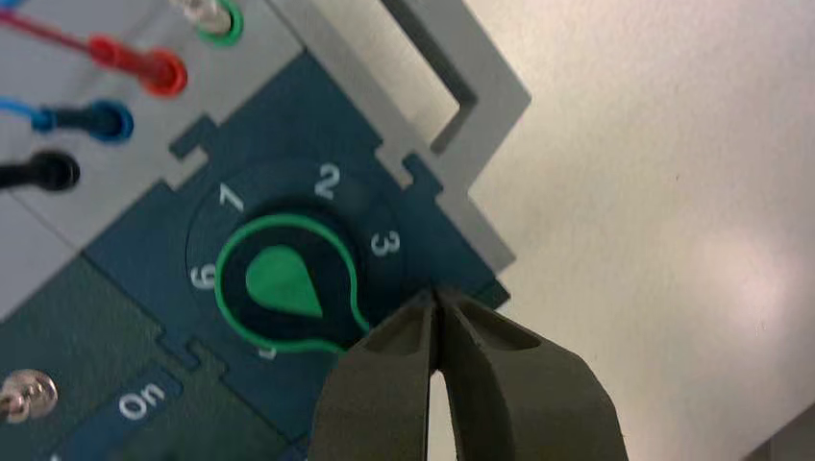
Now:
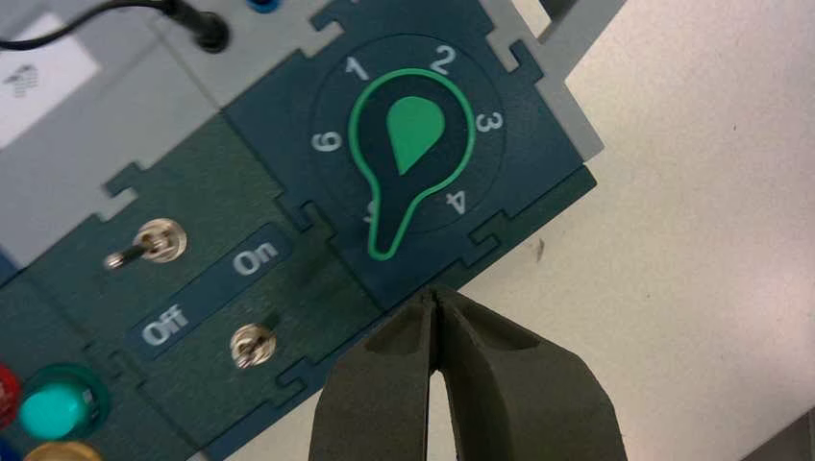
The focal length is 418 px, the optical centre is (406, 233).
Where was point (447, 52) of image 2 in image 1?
[331, 172]
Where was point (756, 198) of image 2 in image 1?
[703, 246]
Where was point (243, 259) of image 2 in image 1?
[128, 404]
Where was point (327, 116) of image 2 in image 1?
[203, 249]
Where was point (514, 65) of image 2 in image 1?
[408, 181]
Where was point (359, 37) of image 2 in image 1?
[229, 163]
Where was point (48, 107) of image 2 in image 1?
out of view
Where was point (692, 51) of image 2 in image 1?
[630, 100]
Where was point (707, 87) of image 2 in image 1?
[648, 137]
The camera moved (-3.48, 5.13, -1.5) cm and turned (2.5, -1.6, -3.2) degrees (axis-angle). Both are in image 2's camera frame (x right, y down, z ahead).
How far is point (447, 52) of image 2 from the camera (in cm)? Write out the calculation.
Same point in image 1: (331, 172)
Lens distortion: small
Corrected for the turn = (331, 172) rotated by (-2.5, 1.6, 3.2) degrees = (346, 187)
Parallax in y = 187 - 52 = 135 px
Pixels from centre = 187 - 233 = -46 px
Depth = (focal length * move down - pixels from centre * move ahead) / parallax = (418 * 5.13 - (-46) * (-1.5)) / 135 = (2144.34 - 69) / 135 = 2075.34 / 135 = 15.4 cm
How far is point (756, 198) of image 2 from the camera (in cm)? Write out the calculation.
Same point in image 1: (703, 246)
Lens distortion: small
Corrected for the turn = (703, 246) rotated by (-2.5, 1.6, 3.2) degrees = (720, 282)
Parallax in y = 282 - 198 = 84 px
Pixels from centre = 282 - 233 = 49 px
Depth = (focal length * move down - pixels from centre * move ahead) / parallax = (418 * 5.13 - 49 * (-1.5)) / 84 = (2144.34 - (-73.5)) / 84 = 2217.84 / 84 = 26.4 cm
